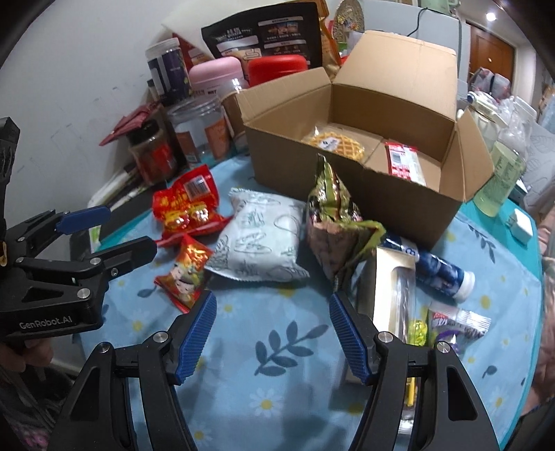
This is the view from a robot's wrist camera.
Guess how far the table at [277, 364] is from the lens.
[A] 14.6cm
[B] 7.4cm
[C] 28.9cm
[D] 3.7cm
A
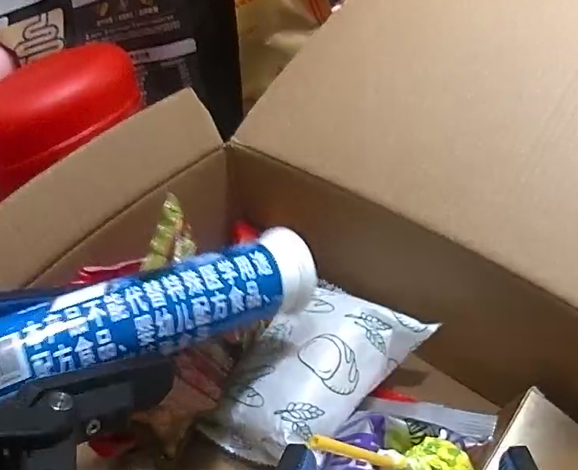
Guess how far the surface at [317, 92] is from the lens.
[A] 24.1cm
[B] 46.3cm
A
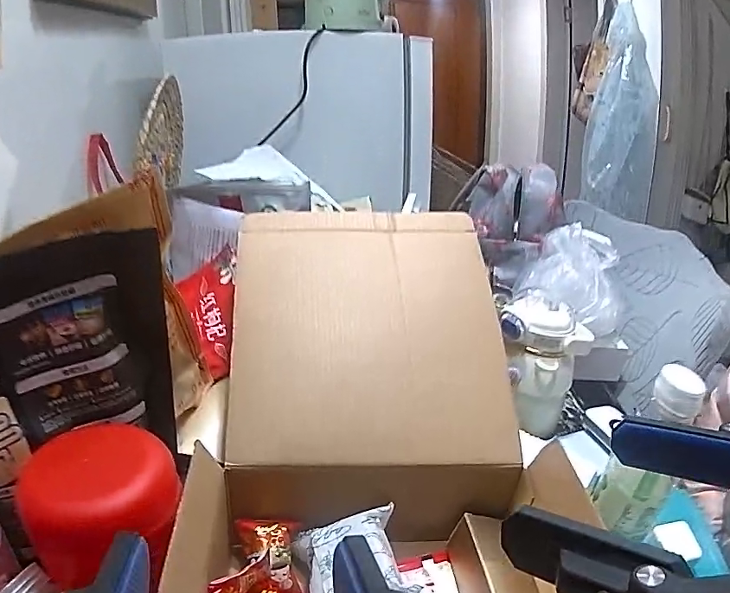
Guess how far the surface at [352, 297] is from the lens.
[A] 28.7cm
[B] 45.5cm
B
